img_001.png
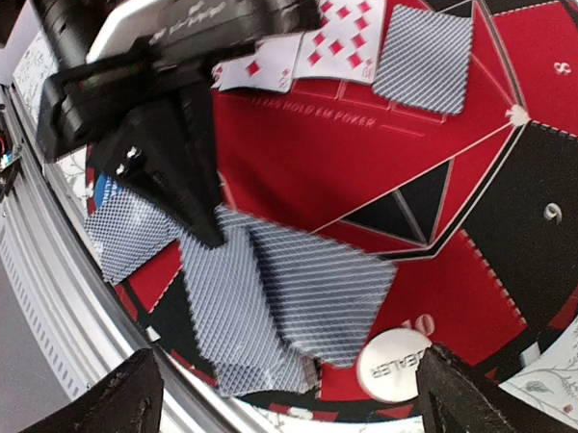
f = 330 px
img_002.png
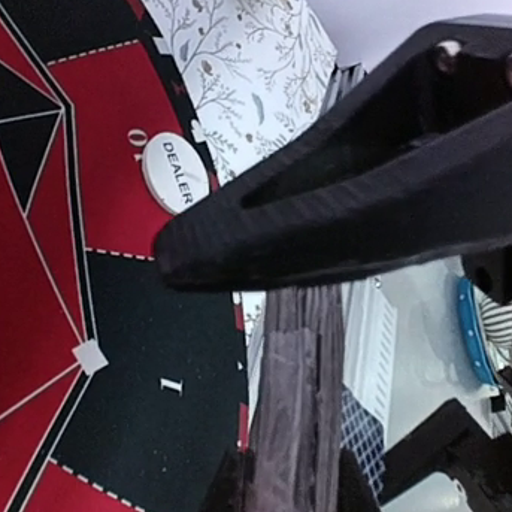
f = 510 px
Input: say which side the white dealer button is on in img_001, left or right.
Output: right
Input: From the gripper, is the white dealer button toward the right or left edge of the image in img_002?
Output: left
